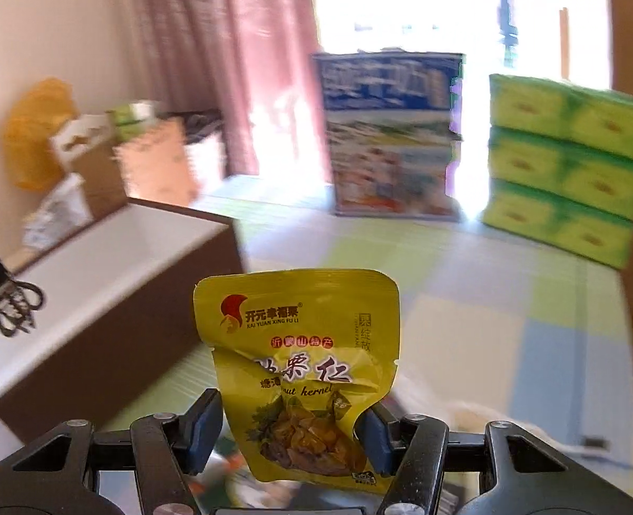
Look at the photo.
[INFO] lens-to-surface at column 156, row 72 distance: 181 centimeters
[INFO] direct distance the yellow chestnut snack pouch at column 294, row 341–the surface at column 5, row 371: 56 centimeters
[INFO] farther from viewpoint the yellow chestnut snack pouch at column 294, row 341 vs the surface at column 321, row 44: The surface at column 321, row 44
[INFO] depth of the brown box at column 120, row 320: 35 centimeters
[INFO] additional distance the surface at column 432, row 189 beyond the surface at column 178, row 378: 21 centimeters
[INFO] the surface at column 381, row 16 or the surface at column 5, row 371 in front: The surface at column 5, row 371
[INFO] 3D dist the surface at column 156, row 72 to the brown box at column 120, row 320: 192 centimeters
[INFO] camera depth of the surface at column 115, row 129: 153 centimeters
